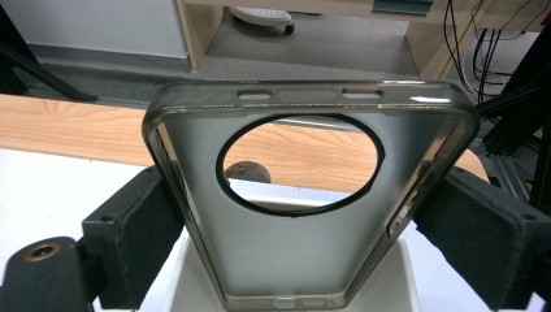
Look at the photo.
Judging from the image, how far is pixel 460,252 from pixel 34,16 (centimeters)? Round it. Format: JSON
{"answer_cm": 179}
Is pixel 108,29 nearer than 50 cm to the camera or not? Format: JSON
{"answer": false}
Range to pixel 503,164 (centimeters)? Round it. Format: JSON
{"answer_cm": 111}
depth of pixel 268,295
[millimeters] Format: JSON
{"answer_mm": 156}
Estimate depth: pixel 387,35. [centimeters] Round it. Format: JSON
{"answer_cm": 169}
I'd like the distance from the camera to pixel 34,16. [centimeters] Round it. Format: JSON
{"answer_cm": 128}
